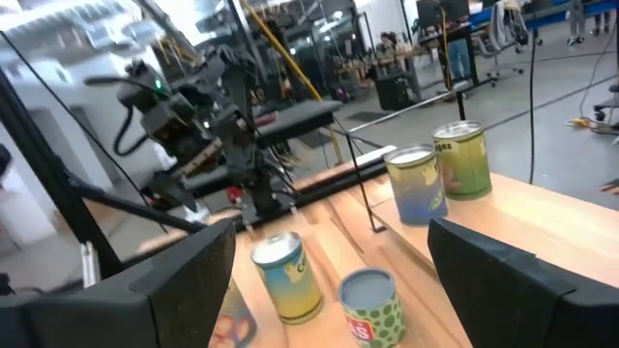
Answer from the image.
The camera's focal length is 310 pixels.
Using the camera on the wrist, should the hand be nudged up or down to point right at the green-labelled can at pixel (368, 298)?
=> down
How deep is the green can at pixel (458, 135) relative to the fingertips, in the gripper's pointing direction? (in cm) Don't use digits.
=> thirty-two centimetres
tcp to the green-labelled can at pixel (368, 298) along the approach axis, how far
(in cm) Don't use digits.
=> seventeen centimetres
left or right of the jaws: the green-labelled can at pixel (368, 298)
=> right
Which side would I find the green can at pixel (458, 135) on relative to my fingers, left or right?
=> right
